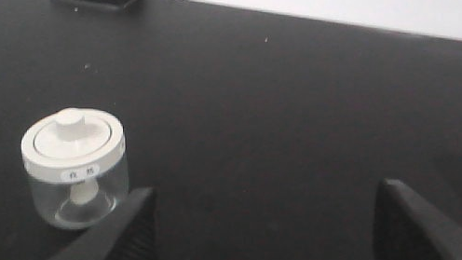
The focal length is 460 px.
Measured sideways from the fingers, the position of the lid is 155 millimeters left.
The along-axis distance from the fingertips to the lid works out to 248 millimeters.
